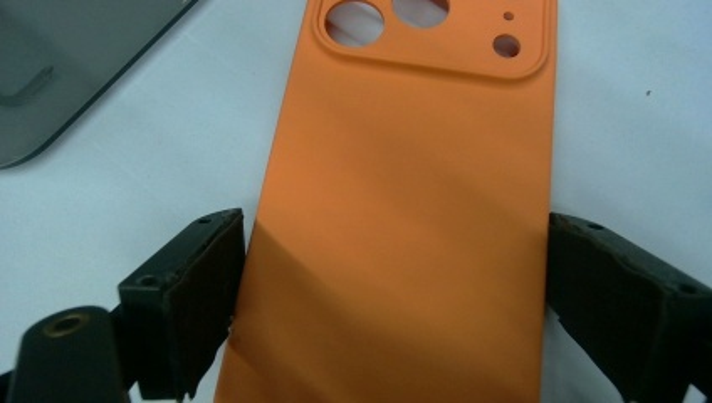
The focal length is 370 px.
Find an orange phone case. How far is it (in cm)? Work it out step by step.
Location: (403, 209)
Edge pixels: (260, 196), (547, 208)
Size in pixels = √((547 − 260)² + (208 − 196)²) = 287 px
Actual size ≈ 6.6 cm
Distance = focal length × actual size ÷ size in pixels = 370 × 6.6 ÷ 287 = 8.5 cm
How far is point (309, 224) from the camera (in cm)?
8.3
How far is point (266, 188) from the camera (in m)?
0.085
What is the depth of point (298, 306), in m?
0.079
